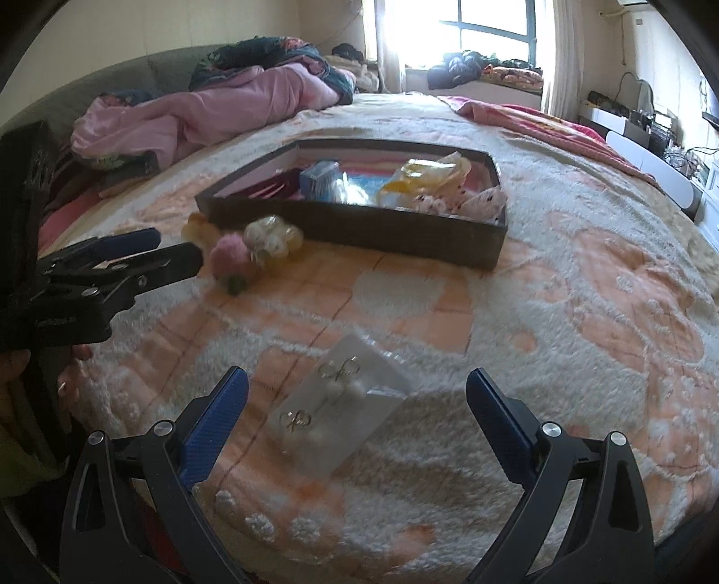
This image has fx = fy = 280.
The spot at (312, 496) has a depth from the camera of 10 centimetres.
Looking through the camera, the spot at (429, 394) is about 12 centimetres away.
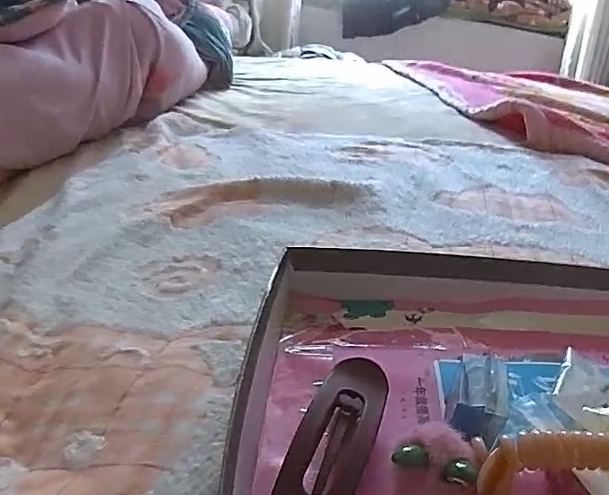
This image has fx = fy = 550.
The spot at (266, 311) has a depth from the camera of 31 centimetres.
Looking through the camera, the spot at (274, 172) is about 63 centimetres away.
